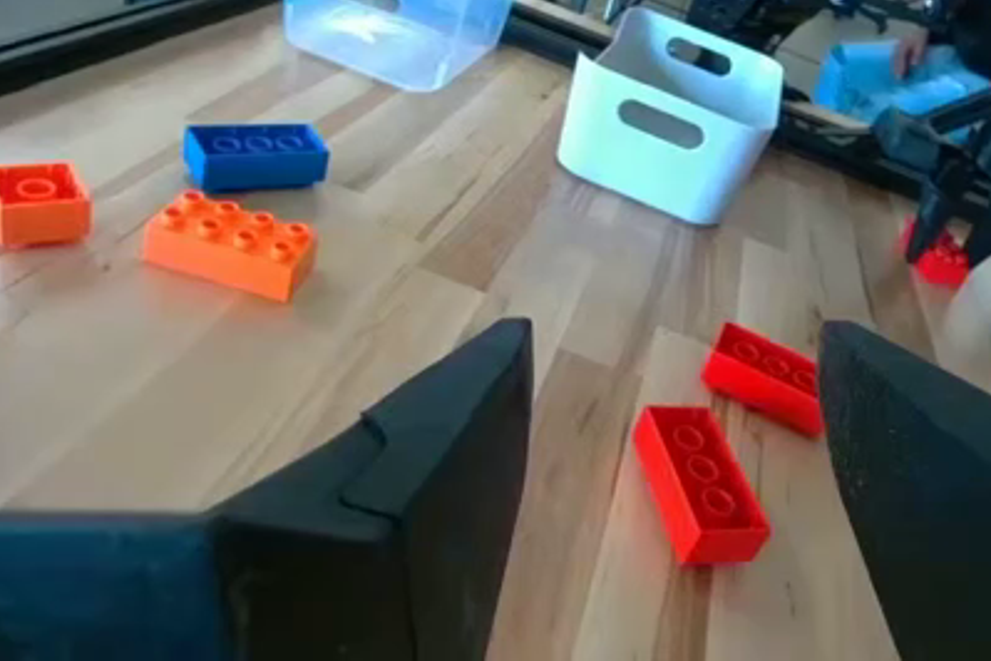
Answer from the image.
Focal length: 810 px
(1) Tell me whether the orange block at (222, 242) is left or right of the end effector.
Solution: Left
(2) With 30 cm more along my pointing direction, would I still be short of the orange block at (222, 242)? True or false?
Solution: False
(3) If I want the fingers aimed exactly at the red block at (719, 528), how do I shift them without going forward?
Solution: Right 3 cm, then down 15 cm
